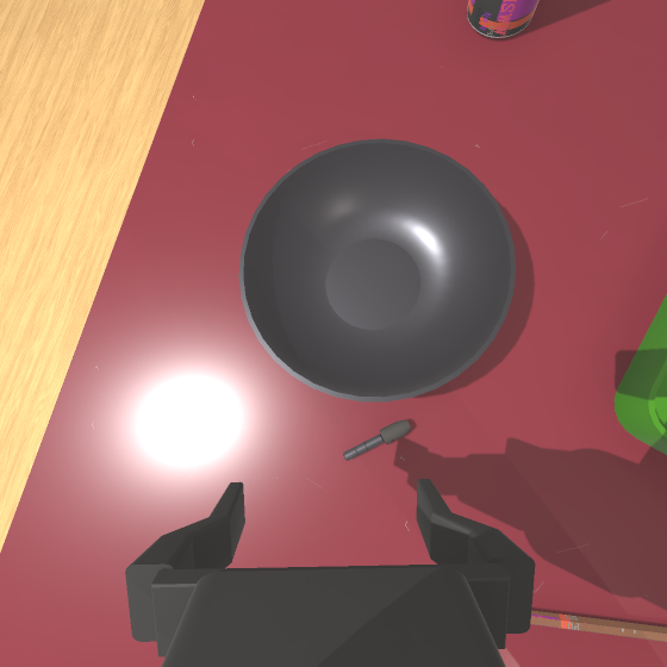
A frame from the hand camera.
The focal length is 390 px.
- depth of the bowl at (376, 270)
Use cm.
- Around 29.1 cm
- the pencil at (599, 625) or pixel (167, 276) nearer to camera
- The pencil at (599, 625)
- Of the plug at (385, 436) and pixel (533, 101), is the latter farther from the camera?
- Yes
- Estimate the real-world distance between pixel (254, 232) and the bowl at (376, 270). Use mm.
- Around 94 mm
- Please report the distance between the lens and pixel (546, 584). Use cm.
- Around 24.8 cm
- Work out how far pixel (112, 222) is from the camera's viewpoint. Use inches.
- Around 45.1 in
